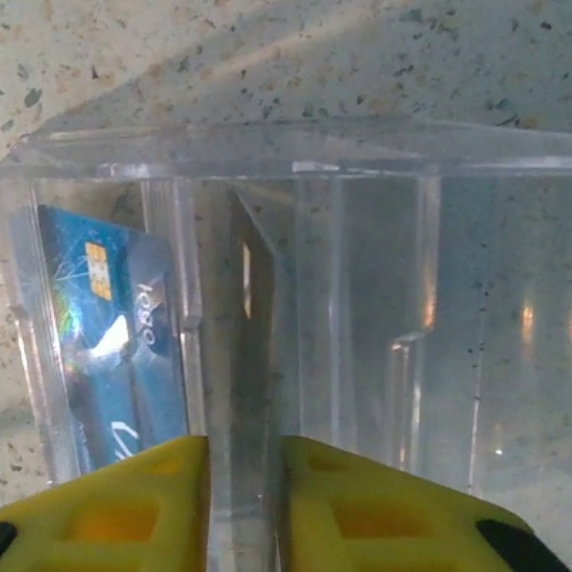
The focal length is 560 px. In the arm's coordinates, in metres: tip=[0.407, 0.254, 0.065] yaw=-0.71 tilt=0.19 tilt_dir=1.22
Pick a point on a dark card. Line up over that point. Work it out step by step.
Dark card: pixel (249, 336)
Spot straight below the gripper: (252, 347)
Offset right in the picture ≈ -0.001 m
Offset up in the picture ≈ 0.003 m
Picture right, in the arm's axes = (cos(yaw), sin(yaw)) = (cos(-0.71), sin(-0.71)) = (0.758, -0.652)
Picture up, in the arm's axes = (-sin(yaw), cos(yaw)) = (0.652, 0.758)
Move = offset right × picture right + offset up × picture up = -0.001 × (0.758, -0.652) + 0.003 × (0.652, 0.758) = (0.001, 0.003) m
Target = tip + move = (0.407, 0.254) + (0.001, 0.003) = (0.408, 0.257) m
Length of the move = √(0.001² + 0.003²) = 0.003 m
Lined up before moving (within 0.02 m)? 0.003 < 0.02, so yes
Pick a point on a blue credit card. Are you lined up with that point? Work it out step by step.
Blue credit card: pixel (111, 336)
Spot straight below the gripper: (252, 347)
Offset right in the picture ≈ -0.028 m
Offset up in the picture ≈ 0.013 m
Picture right, in the arm's axes = (cos(yaw), sin(yaw)) = (cos(-0.71), sin(-0.71)) = (0.758, -0.652)
Picture up, in the arm's axes = (-sin(yaw), cos(yaw)) = (0.652, 0.758)
Move = offset right × picture right + offset up × picture up = -0.028 × (0.758, -0.652) + 0.013 × (0.652, 0.758) = (-0.013, 0.028) m
Target = tip + move = (0.407, 0.254) + (-0.013, 0.028) = (0.394, 0.282) m
Length of the move = √((-0.013)² + 0.028²) = 0.031 m
Lined up (within 0.02 m)? 0.031 ≥ 0.02, so no
